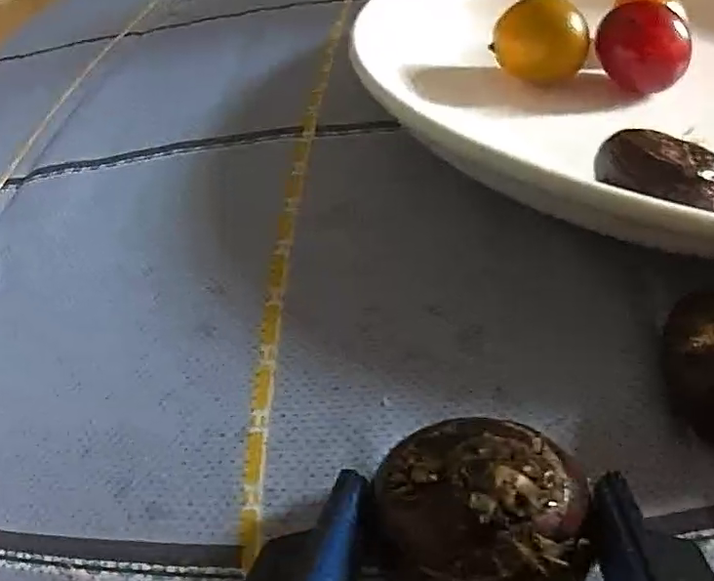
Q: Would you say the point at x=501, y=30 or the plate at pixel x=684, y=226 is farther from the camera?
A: point at x=501, y=30
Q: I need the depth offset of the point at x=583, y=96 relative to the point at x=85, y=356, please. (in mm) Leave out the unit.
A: 52
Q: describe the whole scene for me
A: A gripper's dark jaws are on either side of a round dark brown object with a rough, flaky top, at the bottom of the view. A white plate at the upper right holds a yellow and a red round fruit plus a dark brown, shiny item, and another dark item sits off the plate at the right edge. The surface is a grey-blue textured mat with yellow and dark lines.
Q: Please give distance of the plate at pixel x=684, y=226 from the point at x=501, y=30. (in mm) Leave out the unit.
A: 129
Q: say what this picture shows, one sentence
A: A close-up view of a gripper at a round dark brown object on a grey-blue lined mat, near a white plate with small fruits on it.
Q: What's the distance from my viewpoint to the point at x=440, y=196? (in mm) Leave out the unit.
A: 198
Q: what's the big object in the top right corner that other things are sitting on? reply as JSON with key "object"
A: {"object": "white plate"}
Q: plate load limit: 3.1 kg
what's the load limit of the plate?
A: 3.1 kg
